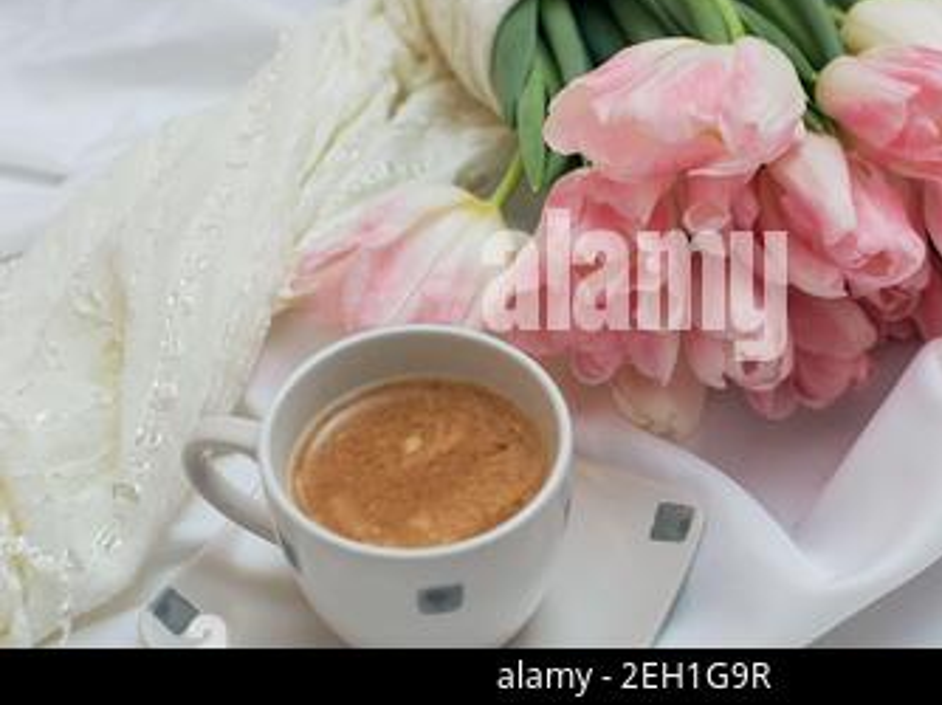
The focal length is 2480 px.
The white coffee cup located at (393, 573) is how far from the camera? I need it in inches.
25.1 in

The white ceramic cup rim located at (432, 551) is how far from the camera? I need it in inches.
25.0 in

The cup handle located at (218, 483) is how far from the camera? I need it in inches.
26.8 in

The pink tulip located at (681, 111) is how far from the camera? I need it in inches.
26.1 in

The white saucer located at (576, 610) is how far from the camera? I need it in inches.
27.2 in

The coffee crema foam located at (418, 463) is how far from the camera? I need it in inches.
26.2 in

